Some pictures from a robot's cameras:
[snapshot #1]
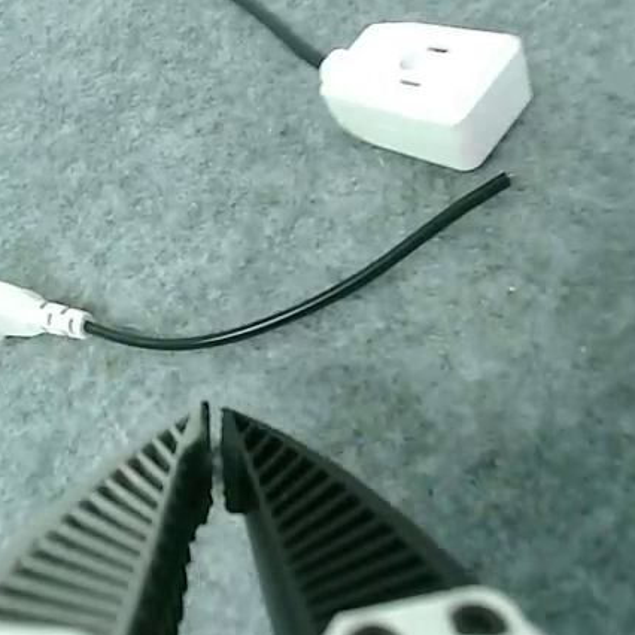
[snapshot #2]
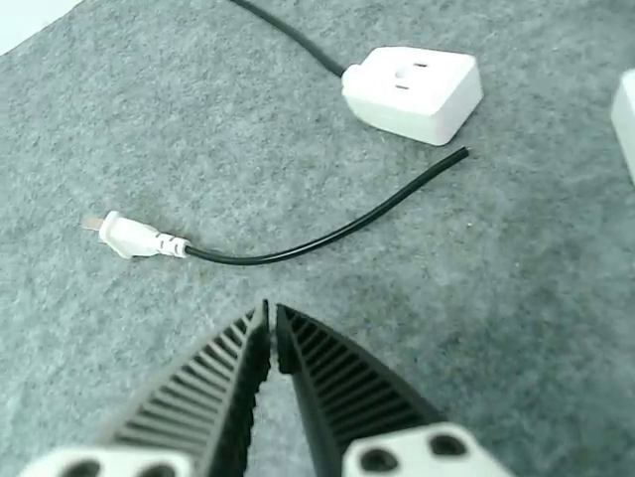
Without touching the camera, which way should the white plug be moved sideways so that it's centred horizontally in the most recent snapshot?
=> left
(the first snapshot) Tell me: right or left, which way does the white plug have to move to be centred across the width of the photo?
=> left
